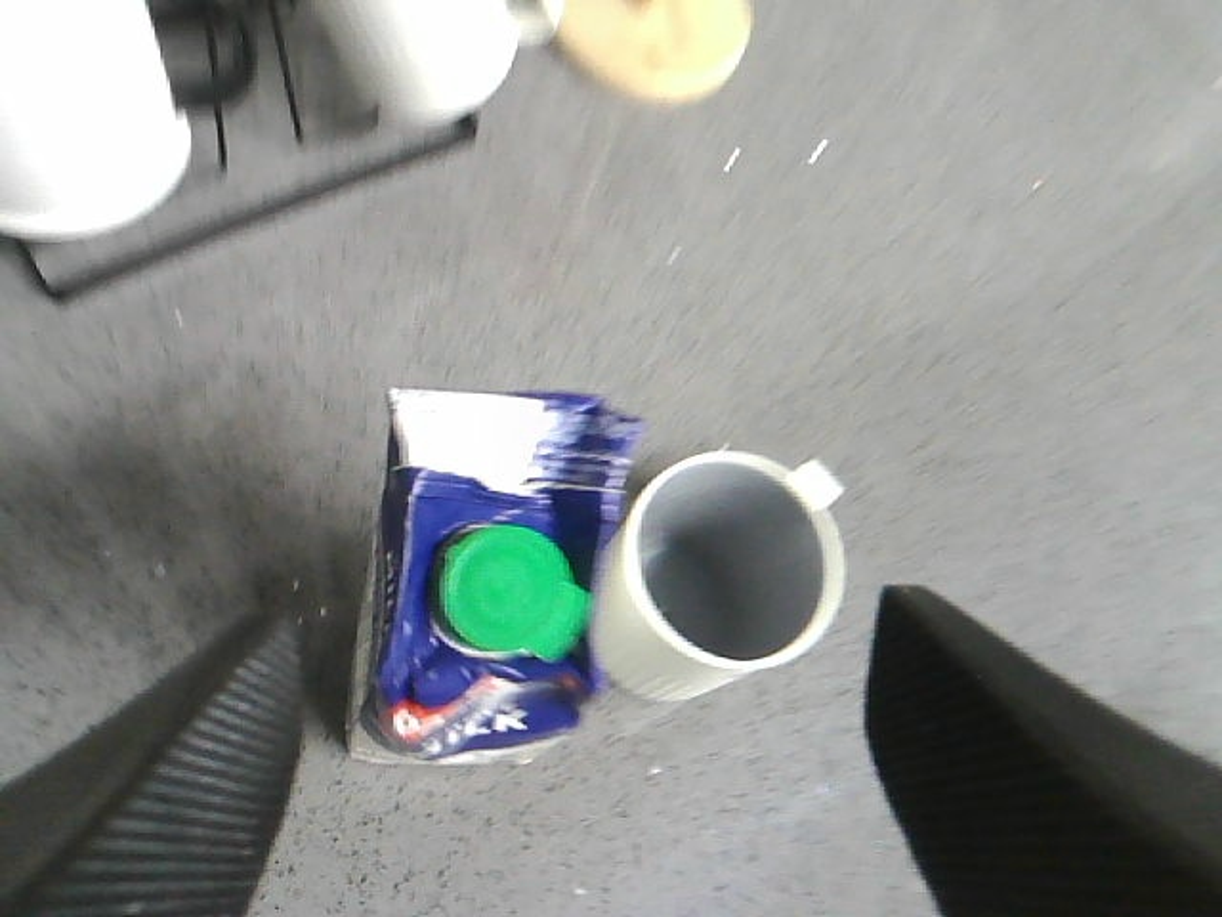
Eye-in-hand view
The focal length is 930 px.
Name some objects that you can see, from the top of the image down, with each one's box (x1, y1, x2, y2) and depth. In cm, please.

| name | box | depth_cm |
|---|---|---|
| white mug | [0, 0, 191, 239] | 33.9 |
| white mug | [313, 0, 563, 124] | 41.2 |
| round wooden coaster | [558, 0, 752, 103] | 57.3 |
| black dish rack | [17, 0, 477, 302] | 49.5 |
| green plastic lid | [437, 525, 590, 661] | 22.7 |

